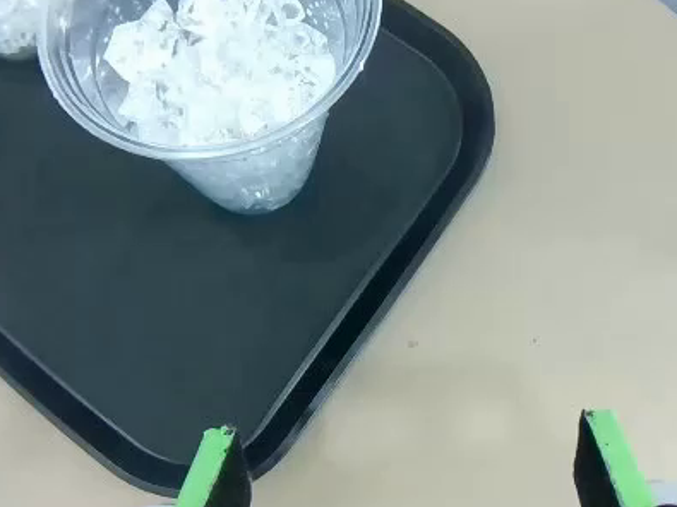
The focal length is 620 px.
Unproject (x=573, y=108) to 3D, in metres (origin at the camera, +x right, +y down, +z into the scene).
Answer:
(0.117, -0.072, 0.290)

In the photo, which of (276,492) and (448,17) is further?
(448,17)

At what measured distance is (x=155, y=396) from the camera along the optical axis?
10.95 inches

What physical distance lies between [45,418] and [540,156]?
276 mm

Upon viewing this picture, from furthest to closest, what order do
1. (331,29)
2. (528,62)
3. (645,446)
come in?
(528,62), (645,446), (331,29)

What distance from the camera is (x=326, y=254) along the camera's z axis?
285mm

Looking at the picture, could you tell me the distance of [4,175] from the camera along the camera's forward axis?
0.989ft

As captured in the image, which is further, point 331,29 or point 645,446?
point 645,446

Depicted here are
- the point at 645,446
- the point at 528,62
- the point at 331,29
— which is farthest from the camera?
the point at 528,62

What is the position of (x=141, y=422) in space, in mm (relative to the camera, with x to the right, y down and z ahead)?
(-92, 79, 276)

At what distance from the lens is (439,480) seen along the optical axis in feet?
0.880

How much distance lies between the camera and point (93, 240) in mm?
293

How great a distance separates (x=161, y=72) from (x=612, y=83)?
229 mm

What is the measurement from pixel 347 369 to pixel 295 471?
0.175 ft

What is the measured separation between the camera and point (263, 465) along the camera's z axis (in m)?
0.270

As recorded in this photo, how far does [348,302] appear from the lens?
28.1 centimetres

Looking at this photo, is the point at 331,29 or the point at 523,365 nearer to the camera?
the point at 331,29

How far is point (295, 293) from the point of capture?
0.930 feet

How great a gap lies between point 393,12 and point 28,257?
224mm

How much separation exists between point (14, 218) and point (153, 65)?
0.574 feet

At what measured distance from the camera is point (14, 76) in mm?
310

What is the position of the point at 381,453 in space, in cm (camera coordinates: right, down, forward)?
(1.9, 9.0, 27.1)

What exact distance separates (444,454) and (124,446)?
14.9cm
